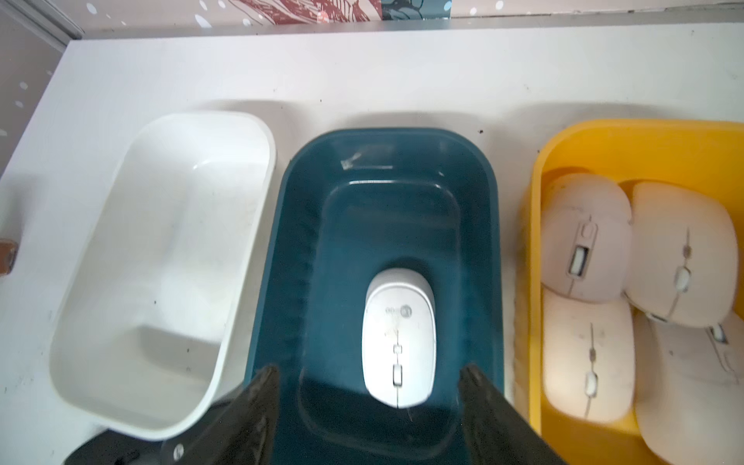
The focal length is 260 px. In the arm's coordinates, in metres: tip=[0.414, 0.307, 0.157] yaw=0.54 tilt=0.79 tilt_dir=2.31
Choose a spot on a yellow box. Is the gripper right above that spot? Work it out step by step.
Yellow box: at (644, 140)
Where the gripper would land: (399, 347)
Error right in the image ≈ 0.180 m
Error up in the image ≈ 0.132 m
Image right, in the arm's axes = (cos(yaw), sin(yaw)) = (cos(0.54), sin(0.54)) = (0.858, 0.514)
Image up, in the arm's axes = (-sin(yaw), cos(yaw)) = (-0.514, 0.858)
Move = error right × image right + error up × image up = 0.180 × (0.858, 0.514) + 0.132 × (-0.514, 0.858) = (0.087, 0.206) m
New position = tip + move = (0.414, 0.307) + (0.087, 0.206) = (0.501, 0.513) m
Distance to move = √(0.087² + 0.206²) = 0.224 m
Lined up (within 0.02 m)? 0.224 ≥ 0.02, so no
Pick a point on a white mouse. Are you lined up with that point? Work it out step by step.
White mouse: at (398, 338)
Where the gripper would land: (399, 347)
Error right in the image ≈ 0.000 m
Error up in the image ≈ 0.006 m
Image right, in the arm's axes = (cos(yaw), sin(yaw)) = (cos(0.54), sin(0.54)) = (0.858, 0.514)
Image up, in the arm's axes = (-sin(yaw), cos(yaw)) = (-0.514, 0.858)
Move = error right × image right + error up × image up = 0.000 × (0.858, 0.514) + 0.006 × (-0.514, 0.858) = (-0.003, 0.005) m
New position = tip + move = (0.414, 0.307) + (-0.003, 0.005) = (0.411, 0.312) m
Distance to move = √((-0.003)² + 0.005²) = 0.006 m
Lined up (within 0.02 m)? 0.006 < 0.02, so yes
